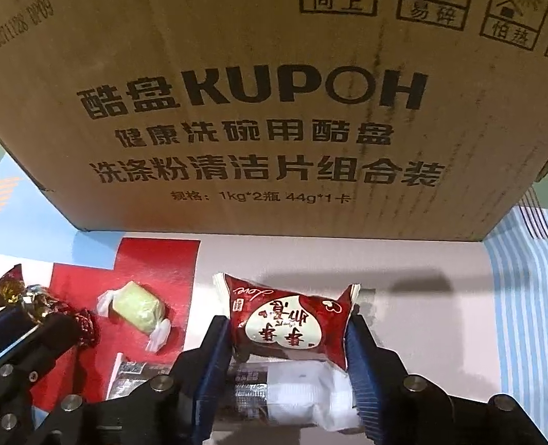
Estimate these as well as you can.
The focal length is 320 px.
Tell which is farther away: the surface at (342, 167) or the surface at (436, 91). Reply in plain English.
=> Of the two, the surface at (342, 167) and the surface at (436, 91), the farther is the surface at (342, 167).
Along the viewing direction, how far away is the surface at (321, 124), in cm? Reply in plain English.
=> Looking through the camera, the surface at (321, 124) is about 8.8cm away.
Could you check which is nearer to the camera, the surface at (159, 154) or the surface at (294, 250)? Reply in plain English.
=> Of the surface at (159, 154) and the surface at (294, 250), the shallower in depth is the surface at (159, 154).
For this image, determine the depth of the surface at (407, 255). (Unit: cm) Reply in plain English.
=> The distance between the lens and the surface at (407, 255) is 13.9cm.
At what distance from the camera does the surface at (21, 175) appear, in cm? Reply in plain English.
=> The camera is separated from the surface at (21, 175) by 21.4cm.
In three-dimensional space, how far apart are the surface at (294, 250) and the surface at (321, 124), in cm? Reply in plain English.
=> Between the surface at (294, 250) and the surface at (321, 124), the distance is 7.2cm.
